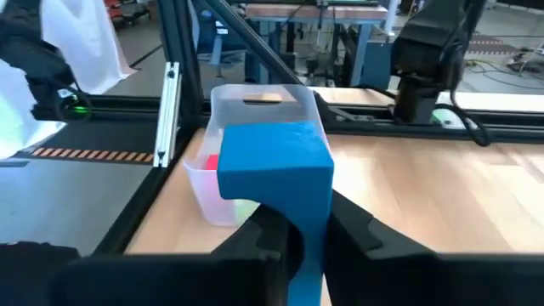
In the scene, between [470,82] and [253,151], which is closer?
[253,151]

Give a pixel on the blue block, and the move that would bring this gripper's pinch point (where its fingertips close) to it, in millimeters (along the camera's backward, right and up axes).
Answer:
(274, 166), offset (34, -10, 15)

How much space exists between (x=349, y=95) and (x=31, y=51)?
53.5cm

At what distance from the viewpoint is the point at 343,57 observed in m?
2.33

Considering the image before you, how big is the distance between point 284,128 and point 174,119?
0.33 m

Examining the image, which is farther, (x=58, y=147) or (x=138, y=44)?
(x=138, y=44)

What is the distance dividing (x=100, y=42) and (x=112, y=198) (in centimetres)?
176.2

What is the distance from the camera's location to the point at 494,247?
26.8cm

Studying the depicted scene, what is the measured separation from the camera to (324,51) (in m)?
2.72

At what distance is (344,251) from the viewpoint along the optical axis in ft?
0.23

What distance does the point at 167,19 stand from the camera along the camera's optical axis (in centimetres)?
36.1

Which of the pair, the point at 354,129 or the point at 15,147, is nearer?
the point at 354,129

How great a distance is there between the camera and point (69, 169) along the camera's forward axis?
5.355 ft

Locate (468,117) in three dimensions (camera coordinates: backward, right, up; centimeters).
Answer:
(-41.4, 30.0, 5.3)

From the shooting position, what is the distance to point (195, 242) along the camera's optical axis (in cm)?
27.4

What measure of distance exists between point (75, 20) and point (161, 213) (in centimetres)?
264.1

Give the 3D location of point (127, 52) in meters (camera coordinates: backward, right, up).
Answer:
(-3.103, -1.637, 1.136)

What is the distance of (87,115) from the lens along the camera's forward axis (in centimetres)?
46.0
